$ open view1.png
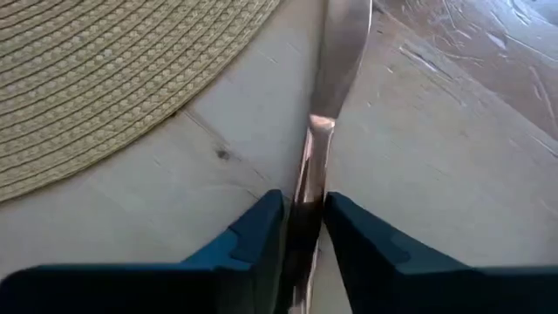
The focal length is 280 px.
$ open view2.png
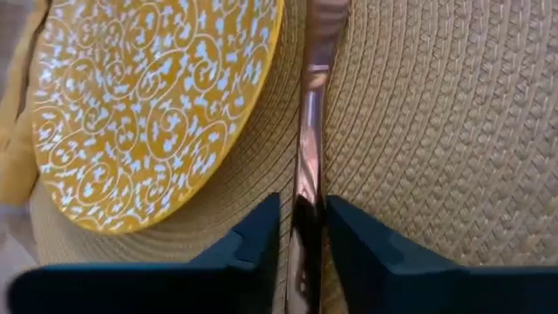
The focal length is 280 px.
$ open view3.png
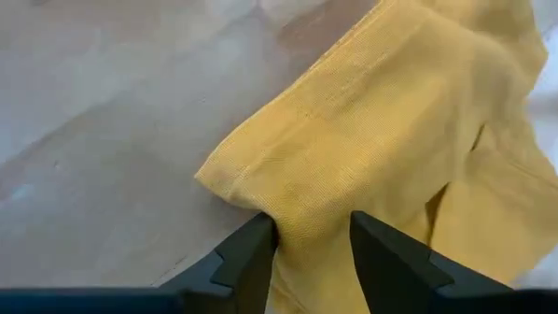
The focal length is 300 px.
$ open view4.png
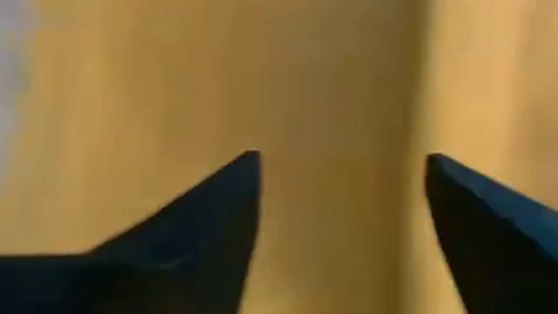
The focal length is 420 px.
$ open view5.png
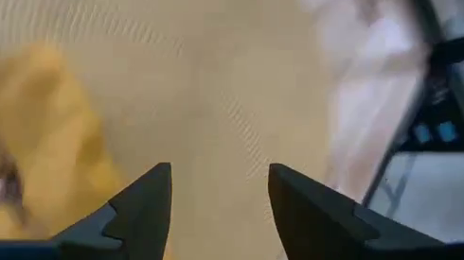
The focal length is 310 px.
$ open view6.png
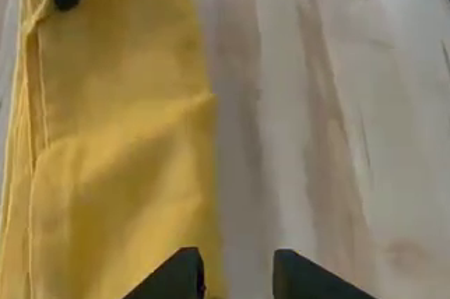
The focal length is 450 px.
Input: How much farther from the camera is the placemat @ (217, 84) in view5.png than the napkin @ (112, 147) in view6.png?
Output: 4.6 centimetres
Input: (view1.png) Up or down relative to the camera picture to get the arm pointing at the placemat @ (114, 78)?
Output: up
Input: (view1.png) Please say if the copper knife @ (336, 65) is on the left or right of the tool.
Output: right
